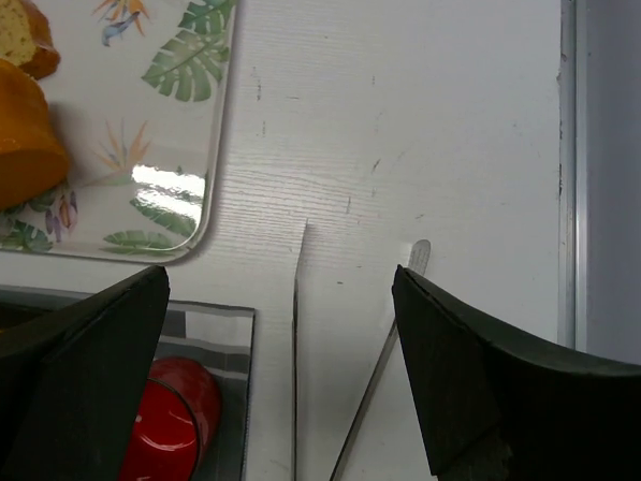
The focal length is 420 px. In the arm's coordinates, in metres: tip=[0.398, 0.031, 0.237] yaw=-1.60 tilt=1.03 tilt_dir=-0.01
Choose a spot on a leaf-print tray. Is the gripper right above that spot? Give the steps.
Leaf-print tray: at (136, 91)
Spot straight below the gripper: (297, 285)
Gap right in the picture ≈ -0.150 m
Gap up in the picture ≈ 0.173 m
Picture right, in the arm's axes = (cos(yaw), sin(yaw)) = (cos(-1.60), sin(-1.60)) = (-0.029, -1.000)
Picture up, in the arm's axes = (-sin(yaw), cos(yaw)) = (1.000, -0.029)
Move = gap right × picture right + gap up × picture up = -0.150 × (-0.029, -1.000) + 0.173 × (1.000, -0.029) = (0.177, 0.145) m
New position = tip + move = (0.398, 0.031) + (0.177, 0.145) = (0.575, 0.176) m
Length of the move = √(0.177² + 0.145²) = 0.229 m
Lined up (within 0.02 m)? 0.229 ≥ 0.02, so no
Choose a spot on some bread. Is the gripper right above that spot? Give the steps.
Bread: at (10, 158)
Spot straight below the gripper: (297, 285)
Gap right in the picture ≈ -0.202 m
Gap up in the picture ≈ 0.084 m
Picture right, in the arm's axes = (cos(yaw), sin(yaw)) = (cos(-1.60), sin(-1.60)) = (-0.029, -1.000)
Picture up, in the arm's axes = (-sin(yaw), cos(yaw)) = (1.000, -0.029)
Move = gap right × picture right + gap up × picture up = -0.202 × (-0.029, -1.000) + 0.084 × (1.000, -0.029) = (0.090, 0.200) m
New position = tip + move = (0.398, 0.031) + (0.090, 0.200) = (0.488, 0.231) m
Length of the move = √(0.090² + 0.200²) = 0.219 m
Lined up (within 0.02 m)? 0.219 ≥ 0.02, so no
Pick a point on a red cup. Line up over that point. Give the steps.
Red cup: at (179, 413)
Spot straight below the gripper: (297, 285)
Gap right in the picture ≈ -0.078 m
Gap up in the picture ≈ -0.091 m
Picture right, in the arm's axes = (cos(yaw), sin(yaw)) = (cos(-1.60), sin(-1.60)) = (-0.029, -1.000)
Picture up, in the arm's axes = (-sin(yaw), cos(yaw)) = (1.000, -0.029)
Move = gap right × picture right + gap up × picture up = -0.078 × (-0.029, -1.000) + (-0.091) × (1.000, -0.029) = (-0.089, 0.081) m
New position = tip + move = (0.398, 0.031) + (-0.089, 0.081) = (0.309, 0.112) m
Length of the move = √((-0.089)² + 0.081²) = 0.120 m
Lined up to begin with (within 0.02 m)? 0.120 ≥ 0.02, so no
